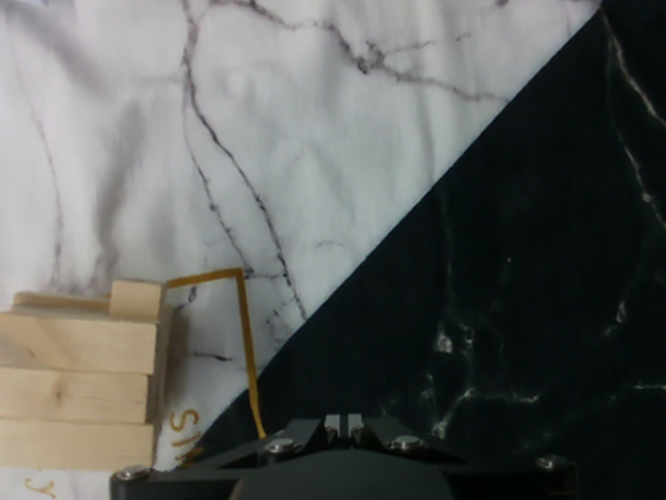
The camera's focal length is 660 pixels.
The spot at 589,461 is at a depth of 43.8 cm.
Comparing how far the spot at 163,318 and the spot at 582,28 are from the camera, the nearer is the spot at 163,318.
Measured point to point, the spot at 582,28 and the spot at 589,461 are 28.4 cm apart.
Looking at the spot at 155,54 and the spot at 12,398, the one further back is the spot at 155,54.
The z-distance from the camera to the spot at 480,40 is 41.6 cm.
The distance between the lens and the spot at 643,279 is 43.1 cm.
Going straight from the spot at 643,279 to the spot at 163,318 covers 30.6 cm.
Measured in 3D, the distance from the spot at 155,54 to the spot at 480,40 is 20.2 cm.
